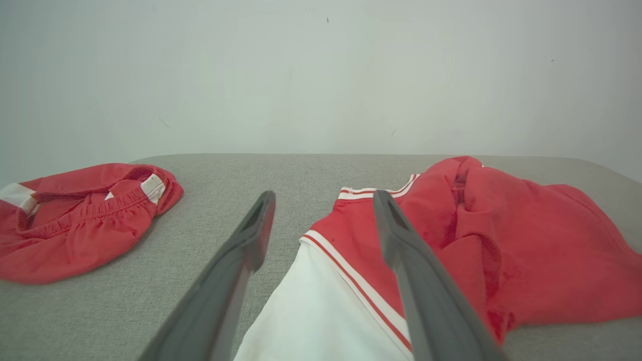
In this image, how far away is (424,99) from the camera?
0.623 metres

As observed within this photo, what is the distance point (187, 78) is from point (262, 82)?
0.583 feet

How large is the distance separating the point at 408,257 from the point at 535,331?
0.218 m

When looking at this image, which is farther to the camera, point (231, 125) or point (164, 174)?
point (231, 125)

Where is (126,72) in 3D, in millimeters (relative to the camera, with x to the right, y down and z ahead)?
(-468, -286, 553)

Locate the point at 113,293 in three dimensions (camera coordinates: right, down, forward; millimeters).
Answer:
(-189, 92, 210)

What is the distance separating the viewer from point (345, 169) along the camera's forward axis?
41.4 cm

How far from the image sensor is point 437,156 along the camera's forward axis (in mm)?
508

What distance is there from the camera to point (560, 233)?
0.234 meters

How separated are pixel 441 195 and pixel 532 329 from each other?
140 mm

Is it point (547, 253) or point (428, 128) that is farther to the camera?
point (428, 128)

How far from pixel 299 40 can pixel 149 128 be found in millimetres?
444

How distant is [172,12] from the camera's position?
505 millimetres

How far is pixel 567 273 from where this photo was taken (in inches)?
8.25

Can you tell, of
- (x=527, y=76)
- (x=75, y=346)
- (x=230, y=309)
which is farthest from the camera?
(x=527, y=76)

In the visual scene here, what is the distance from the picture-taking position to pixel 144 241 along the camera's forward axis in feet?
0.853

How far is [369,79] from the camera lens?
597 millimetres

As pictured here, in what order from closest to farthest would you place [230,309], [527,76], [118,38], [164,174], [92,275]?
1. [230,309]
2. [92,275]
3. [164,174]
4. [118,38]
5. [527,76]

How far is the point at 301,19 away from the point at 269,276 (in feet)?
1.828

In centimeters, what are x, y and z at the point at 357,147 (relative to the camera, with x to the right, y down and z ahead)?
(10.1, -12.7, 68.0)

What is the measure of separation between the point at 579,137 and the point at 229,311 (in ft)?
3.385

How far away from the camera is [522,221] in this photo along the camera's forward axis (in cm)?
24.3

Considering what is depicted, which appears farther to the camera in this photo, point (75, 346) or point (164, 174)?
point (164, 174)
